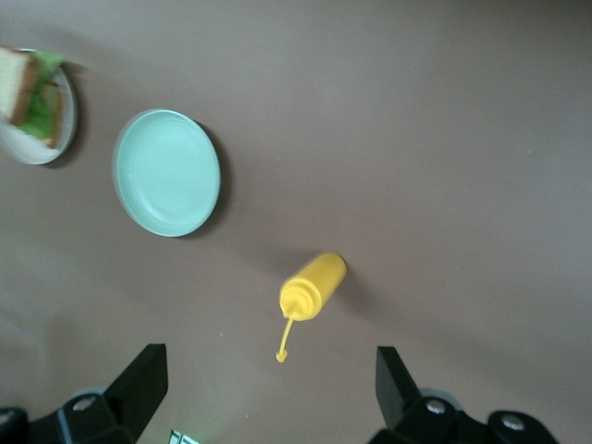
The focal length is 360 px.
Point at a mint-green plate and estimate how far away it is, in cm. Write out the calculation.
Location: (165, 161)
Endpoints: (166, 110), (166, 236)
Size in the image = 236 - 110 = 126 px
Real size ~ 19.8 cm
Distance from the camera = focal length * real size / size in the image = 360 * 19.8 / 126 = 56.6 cm
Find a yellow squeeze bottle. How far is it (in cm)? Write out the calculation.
Location: (309, 289)
Endpoints: (281, 288), (316, 314)
Size in the image = sqrt((316 - 281)**2 + (314 - 288)**2) = 44 px
Real size ~ 4.7 cm
Distance from the camera = focal length * real size / size in the image = 360 * 4.7 / 44 = 38.5 cm
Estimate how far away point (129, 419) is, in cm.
11.7
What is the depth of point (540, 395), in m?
0.45
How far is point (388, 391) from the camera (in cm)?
12.8
